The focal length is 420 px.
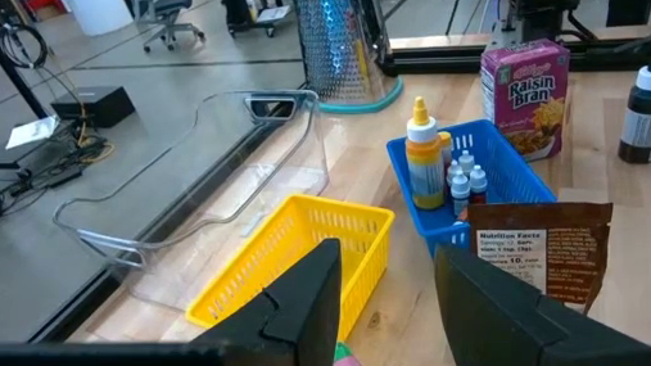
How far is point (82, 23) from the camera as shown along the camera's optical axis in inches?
183.09

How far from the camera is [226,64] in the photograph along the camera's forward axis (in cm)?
347.3

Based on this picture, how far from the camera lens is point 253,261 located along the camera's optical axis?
36.3cm

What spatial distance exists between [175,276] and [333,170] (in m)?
0.220

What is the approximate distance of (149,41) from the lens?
420.8 cm

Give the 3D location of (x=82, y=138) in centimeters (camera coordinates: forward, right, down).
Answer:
(284.4, -160.5, -29.7)

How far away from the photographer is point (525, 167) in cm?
35.0

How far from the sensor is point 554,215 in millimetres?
234

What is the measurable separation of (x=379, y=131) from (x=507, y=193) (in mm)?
226

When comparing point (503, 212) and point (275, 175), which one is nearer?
point (503, 212)

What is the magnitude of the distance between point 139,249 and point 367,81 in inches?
16.14

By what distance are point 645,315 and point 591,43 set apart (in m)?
0.466

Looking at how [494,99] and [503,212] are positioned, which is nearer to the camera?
[503,212]

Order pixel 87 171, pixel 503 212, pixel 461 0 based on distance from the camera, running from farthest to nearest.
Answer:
pixel 461 0, pixel 87 171, pixel 503 212

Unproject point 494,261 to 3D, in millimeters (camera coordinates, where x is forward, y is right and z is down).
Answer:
(253, 106, 49)

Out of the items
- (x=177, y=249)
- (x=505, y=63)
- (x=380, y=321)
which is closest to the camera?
(x=380, y=321)

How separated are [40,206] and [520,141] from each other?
2606mm

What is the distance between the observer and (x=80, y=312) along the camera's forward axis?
0.413 m

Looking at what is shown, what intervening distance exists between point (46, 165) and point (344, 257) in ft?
9.484

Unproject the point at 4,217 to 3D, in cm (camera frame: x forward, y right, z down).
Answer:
(233.5, -173.1, 18.8)

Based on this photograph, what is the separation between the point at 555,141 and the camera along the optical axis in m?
0.430

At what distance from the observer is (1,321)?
1.684 m

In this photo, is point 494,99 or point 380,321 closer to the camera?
point 380,321
